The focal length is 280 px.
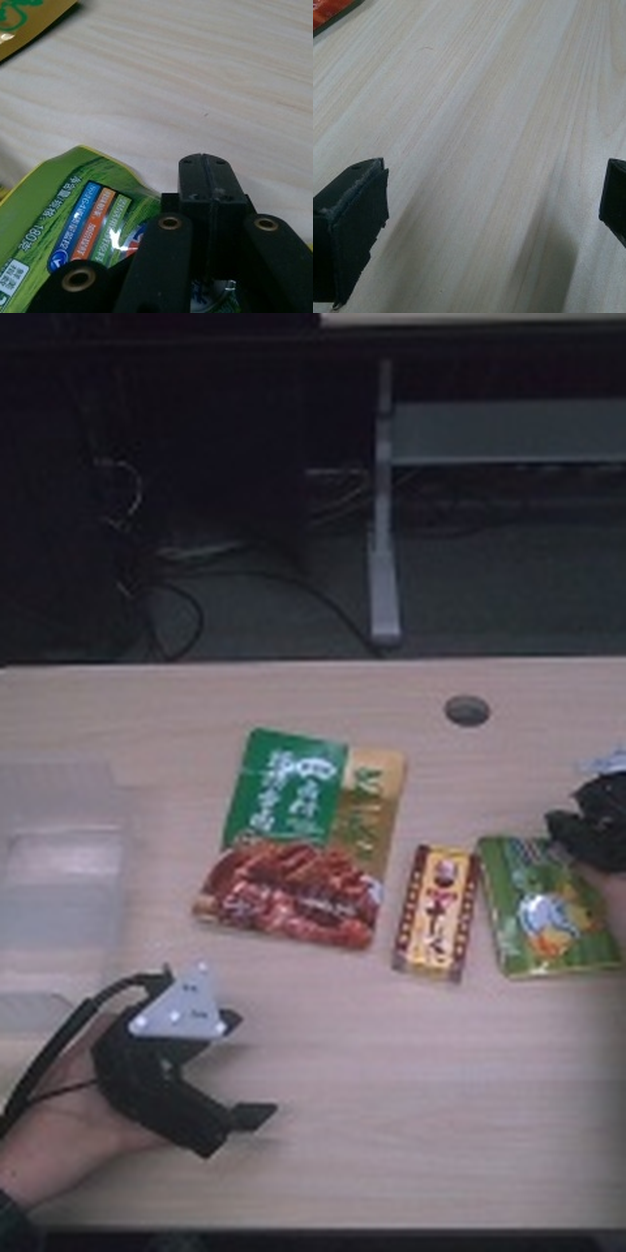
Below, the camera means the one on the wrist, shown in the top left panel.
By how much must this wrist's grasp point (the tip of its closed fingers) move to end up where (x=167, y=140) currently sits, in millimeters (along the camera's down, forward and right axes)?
(-15, 35, -10)

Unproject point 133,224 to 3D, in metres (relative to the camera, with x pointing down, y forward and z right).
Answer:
(0.020, 0.084, -0.007)

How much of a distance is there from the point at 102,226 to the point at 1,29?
6.41 inches

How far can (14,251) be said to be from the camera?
0.098 meters

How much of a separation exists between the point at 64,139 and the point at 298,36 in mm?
159

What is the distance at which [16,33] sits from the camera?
18.9 cm

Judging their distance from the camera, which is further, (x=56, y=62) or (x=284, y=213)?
(x=56, y=62)

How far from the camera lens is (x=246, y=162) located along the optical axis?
0.448ft

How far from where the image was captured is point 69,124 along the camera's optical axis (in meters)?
0.155

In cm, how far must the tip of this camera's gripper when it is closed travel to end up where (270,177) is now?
4.4

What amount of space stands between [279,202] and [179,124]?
63mm

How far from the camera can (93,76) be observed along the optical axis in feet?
0.563

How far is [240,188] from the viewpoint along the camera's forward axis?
0.078 m

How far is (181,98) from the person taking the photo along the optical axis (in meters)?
0.159

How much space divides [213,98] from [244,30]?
0.064 m

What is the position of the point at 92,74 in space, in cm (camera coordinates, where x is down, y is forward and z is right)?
(-4.9, 17.3, -3.8)

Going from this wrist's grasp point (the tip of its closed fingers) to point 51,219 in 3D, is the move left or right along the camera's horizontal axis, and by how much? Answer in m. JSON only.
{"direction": "left", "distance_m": 0.053}

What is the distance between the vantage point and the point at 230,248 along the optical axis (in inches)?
2.93

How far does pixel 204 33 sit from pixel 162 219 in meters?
0.154

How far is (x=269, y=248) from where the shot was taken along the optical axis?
60mm

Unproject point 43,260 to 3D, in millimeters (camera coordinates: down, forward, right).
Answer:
(35, 97, -37)

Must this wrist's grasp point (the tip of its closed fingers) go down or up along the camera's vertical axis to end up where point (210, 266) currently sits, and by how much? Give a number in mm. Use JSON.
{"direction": "down", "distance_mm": 24}

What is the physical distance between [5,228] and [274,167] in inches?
4.57

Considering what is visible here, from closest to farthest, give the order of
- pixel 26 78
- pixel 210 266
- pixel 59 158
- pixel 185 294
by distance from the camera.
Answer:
pixel 185 294 < pixel 210 266 < pixel 59 158 < pixel 26 78

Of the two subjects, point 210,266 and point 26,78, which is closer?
point 210,266

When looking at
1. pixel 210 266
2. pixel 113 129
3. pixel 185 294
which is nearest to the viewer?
pixel 185 294

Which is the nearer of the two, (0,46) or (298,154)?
(298,154)
